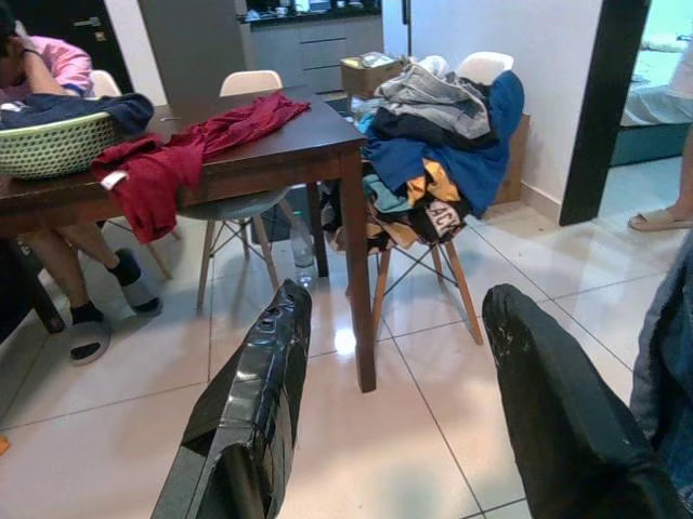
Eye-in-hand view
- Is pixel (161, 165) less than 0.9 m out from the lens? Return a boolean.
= true
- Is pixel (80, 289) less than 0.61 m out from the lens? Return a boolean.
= false
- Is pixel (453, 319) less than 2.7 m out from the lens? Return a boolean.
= true
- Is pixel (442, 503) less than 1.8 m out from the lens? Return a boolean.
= true
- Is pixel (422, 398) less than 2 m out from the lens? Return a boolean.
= true
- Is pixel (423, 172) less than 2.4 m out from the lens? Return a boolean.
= true
